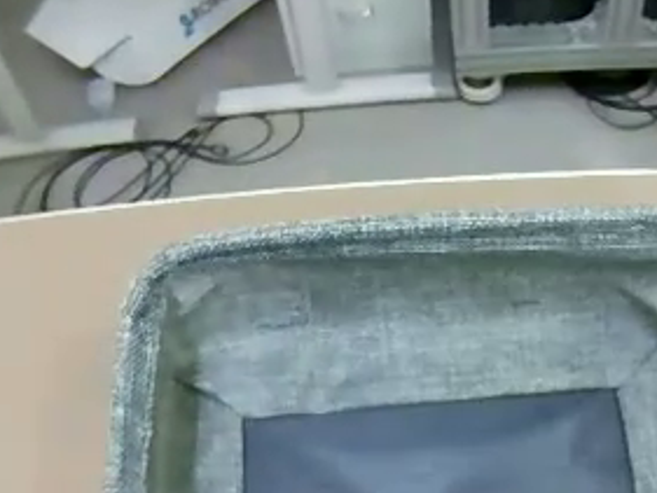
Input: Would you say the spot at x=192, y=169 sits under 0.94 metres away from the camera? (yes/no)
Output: no
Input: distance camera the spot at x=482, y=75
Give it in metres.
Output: The depth is 1.571 metres.
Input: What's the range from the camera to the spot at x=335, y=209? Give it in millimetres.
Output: I'd estimate 420 millimetres.
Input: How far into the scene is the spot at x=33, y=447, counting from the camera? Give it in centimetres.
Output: Approximately 37.1 centimetres.
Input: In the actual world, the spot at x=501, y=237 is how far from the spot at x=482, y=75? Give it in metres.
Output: Around 1.318 metres, point to point.
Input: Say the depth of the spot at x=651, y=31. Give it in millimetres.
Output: Depth: 1474 millimetres.
